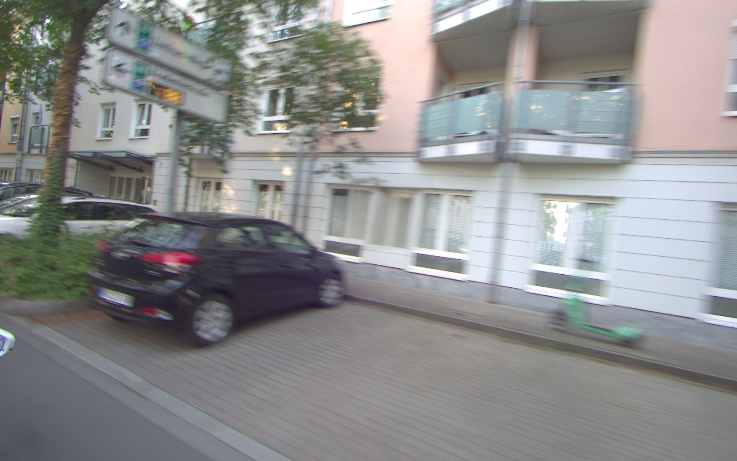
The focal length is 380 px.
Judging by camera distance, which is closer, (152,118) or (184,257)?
(184,257)

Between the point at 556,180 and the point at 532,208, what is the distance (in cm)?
69

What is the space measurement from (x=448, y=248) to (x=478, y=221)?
39.4 inches

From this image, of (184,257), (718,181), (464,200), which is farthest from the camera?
(464,200)

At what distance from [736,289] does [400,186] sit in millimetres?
6610

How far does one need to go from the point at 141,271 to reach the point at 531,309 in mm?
6972

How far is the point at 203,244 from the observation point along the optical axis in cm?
423

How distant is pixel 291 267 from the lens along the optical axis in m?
5.52

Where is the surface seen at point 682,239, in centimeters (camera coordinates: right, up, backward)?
(552, 3, -670)

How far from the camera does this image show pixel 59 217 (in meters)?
6.06

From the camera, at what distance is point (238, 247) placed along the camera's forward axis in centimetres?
527

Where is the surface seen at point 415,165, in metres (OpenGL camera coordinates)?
(1.12, 1.78, -9.32)

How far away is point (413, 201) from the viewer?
9.34 metres

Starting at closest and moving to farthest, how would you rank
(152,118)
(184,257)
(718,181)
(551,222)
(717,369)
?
(184,257)
(717,369)
(718,181)
(551,222)
(152,118)

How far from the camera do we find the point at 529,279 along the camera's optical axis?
26.3ft

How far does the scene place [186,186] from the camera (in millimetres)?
13751

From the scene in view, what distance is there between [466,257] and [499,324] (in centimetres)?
278

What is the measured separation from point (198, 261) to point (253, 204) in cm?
865

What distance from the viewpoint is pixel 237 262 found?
458 cm

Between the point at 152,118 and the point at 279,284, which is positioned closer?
the point at 279,284

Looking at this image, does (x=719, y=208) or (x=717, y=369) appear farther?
(x=719, y=208)

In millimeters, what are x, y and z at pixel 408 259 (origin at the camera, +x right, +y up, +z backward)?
(953, -438, -9353)

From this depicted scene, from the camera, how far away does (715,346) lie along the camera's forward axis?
6308mm
